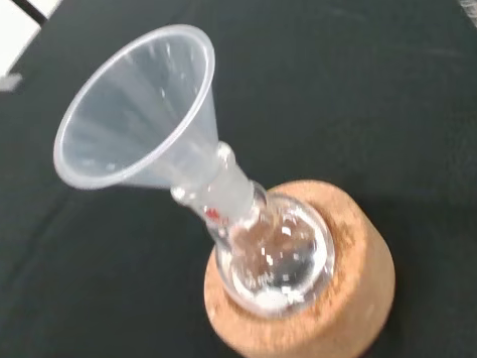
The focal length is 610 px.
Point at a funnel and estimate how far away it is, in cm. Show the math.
Location: (140, 128)
Opposite edges: (105, 62), (265, 316)
Span in pixels = sqrt((265 - 105)**2 + (316 - 62)**2) = 300 px
Physical span ~ 11.6 cm
Distance = focal length * physical span / span in pixels = 610 * 11.6 / 300 = 23.6 cm
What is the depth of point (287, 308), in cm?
24.2
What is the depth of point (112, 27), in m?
0.585
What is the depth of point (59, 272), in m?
0.396
